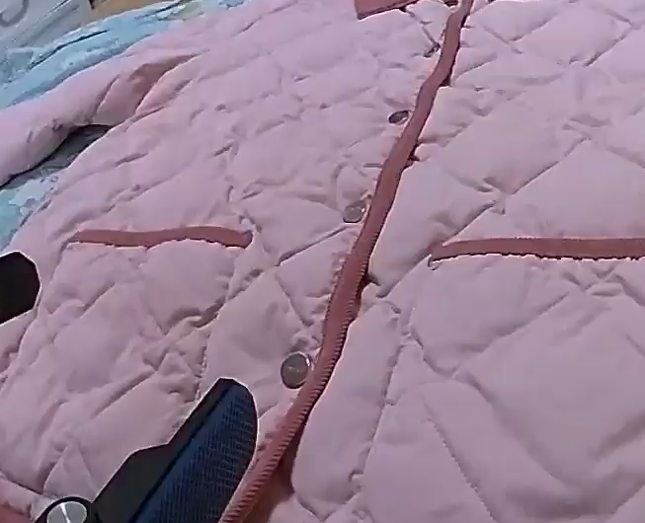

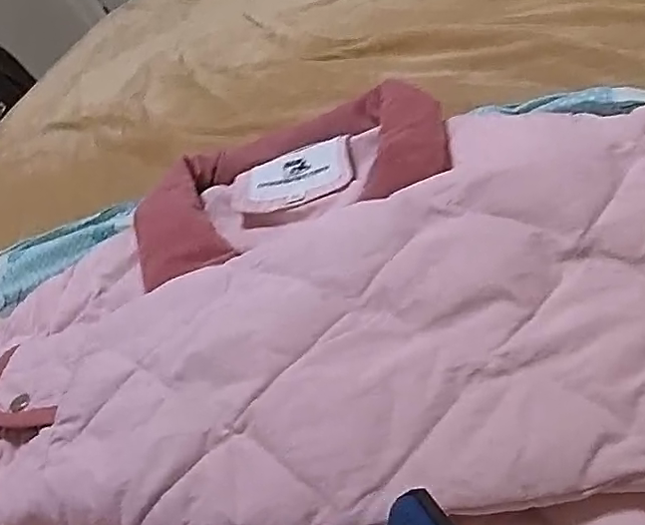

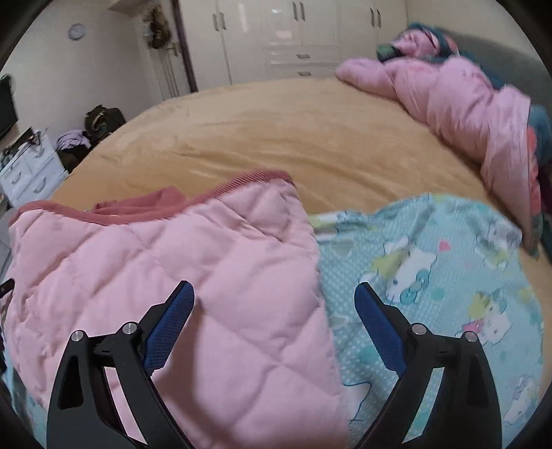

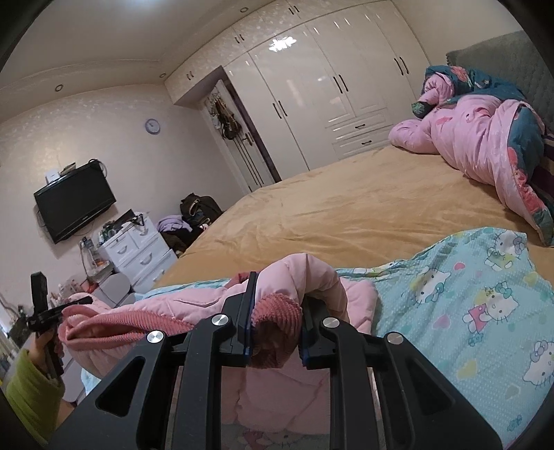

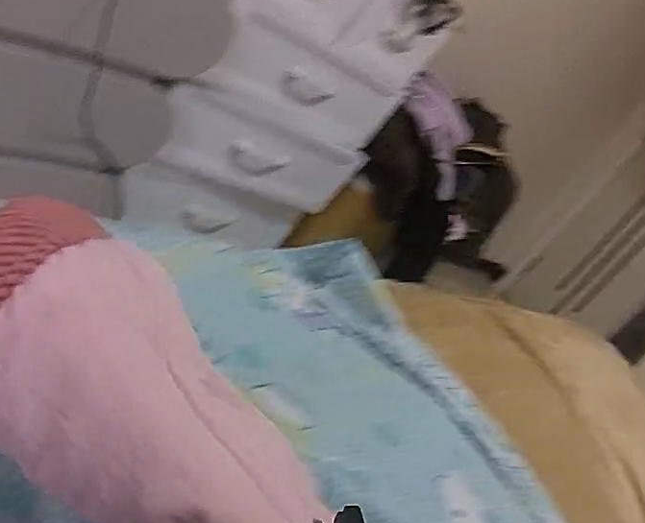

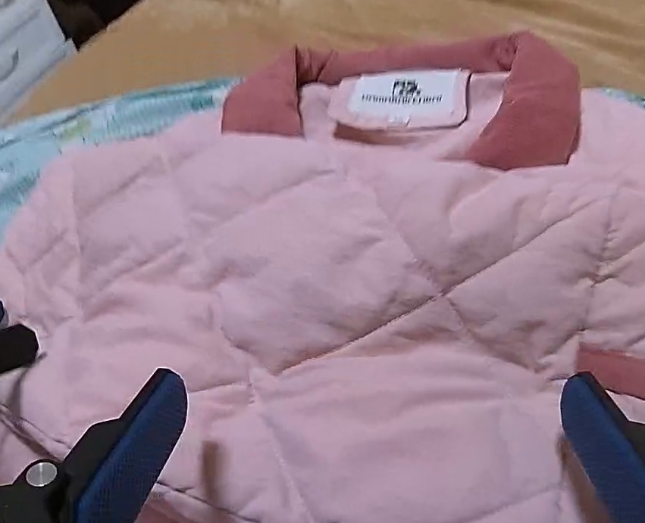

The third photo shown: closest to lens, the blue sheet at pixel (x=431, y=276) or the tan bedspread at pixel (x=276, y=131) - The blue sheet.
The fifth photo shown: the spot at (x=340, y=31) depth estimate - 117.4 centimetres.
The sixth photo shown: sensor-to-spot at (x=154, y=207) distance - 21.1 centimetres.
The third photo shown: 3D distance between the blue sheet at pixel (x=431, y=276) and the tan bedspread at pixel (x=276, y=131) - 45.4 centimetres.
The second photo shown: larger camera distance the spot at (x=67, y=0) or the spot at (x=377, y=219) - The spot at (x=67, y=0).
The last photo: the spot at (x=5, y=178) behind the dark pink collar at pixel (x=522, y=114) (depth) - 26.0 centimetres.
